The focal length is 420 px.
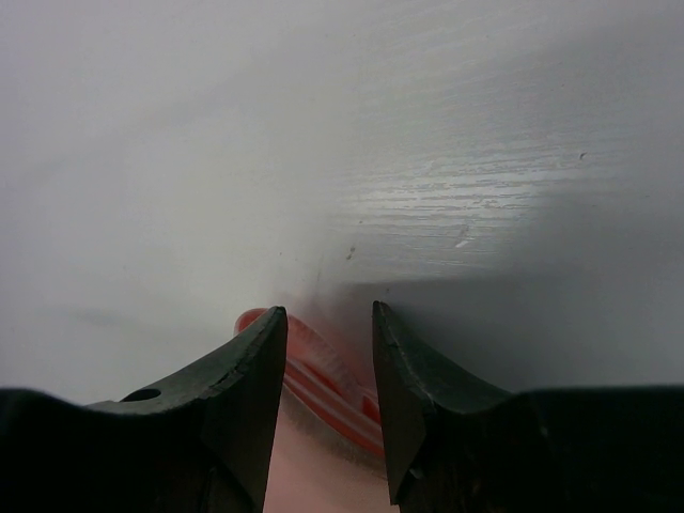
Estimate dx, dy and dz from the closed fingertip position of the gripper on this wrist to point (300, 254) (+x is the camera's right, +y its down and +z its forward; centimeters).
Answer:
(-1.2, -2.1, 1.9)

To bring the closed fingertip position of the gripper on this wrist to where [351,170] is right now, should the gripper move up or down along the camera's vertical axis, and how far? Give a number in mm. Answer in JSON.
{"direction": "up", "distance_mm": 50}

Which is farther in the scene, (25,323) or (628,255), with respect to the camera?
(25,323)

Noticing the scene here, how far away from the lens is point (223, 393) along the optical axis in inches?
2.92

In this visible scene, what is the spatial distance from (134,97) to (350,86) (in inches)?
5.61

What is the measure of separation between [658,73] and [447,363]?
7.7 cm

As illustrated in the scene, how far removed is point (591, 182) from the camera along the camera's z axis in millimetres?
101

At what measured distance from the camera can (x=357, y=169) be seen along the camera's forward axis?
0.470ft

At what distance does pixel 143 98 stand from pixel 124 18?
0.040 metres

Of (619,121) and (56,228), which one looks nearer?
(619,121)

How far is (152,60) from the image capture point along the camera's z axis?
8.03 inches

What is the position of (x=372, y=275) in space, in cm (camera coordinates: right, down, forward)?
(1.0, 0.5, 14.8)

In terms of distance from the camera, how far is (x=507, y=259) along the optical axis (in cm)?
11.8

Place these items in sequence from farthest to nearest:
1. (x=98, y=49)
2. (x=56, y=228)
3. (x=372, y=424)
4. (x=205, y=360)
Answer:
(x=56, y=228), (x=98, y=49), (x=372, y=424), (x=205, y=360)

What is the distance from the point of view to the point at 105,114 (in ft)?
0.801

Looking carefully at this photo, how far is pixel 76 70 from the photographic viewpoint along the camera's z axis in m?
0.255

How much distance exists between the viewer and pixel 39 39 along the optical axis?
0.278 meters

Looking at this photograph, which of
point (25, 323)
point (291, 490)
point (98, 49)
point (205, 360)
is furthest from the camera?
point (25, 323)

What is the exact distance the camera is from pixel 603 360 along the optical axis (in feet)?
0.353

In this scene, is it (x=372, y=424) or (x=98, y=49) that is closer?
(x=372, y=424)

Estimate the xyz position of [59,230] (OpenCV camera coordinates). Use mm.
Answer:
(-223, -23, 327)

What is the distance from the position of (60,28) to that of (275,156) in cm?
20.0

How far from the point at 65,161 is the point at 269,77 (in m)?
0.214

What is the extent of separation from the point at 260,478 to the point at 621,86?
124mm

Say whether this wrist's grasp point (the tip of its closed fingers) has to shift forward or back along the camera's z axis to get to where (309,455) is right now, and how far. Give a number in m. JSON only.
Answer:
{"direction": "forward", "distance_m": 0.030}

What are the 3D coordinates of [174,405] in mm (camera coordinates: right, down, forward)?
(-25, 22, 62)

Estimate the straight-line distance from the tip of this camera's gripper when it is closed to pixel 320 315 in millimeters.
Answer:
20
